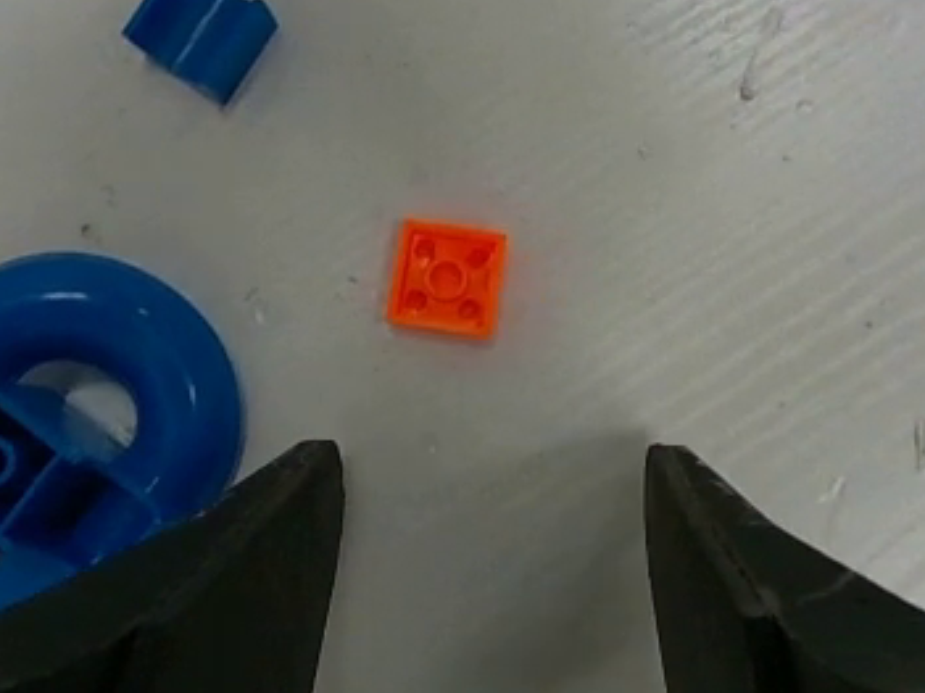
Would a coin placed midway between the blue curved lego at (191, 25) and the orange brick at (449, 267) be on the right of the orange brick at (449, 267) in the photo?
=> no
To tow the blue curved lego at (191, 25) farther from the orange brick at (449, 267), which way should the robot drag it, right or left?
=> left
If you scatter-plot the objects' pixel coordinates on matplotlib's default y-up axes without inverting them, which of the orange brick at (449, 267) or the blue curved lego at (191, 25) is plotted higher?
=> the orange brick
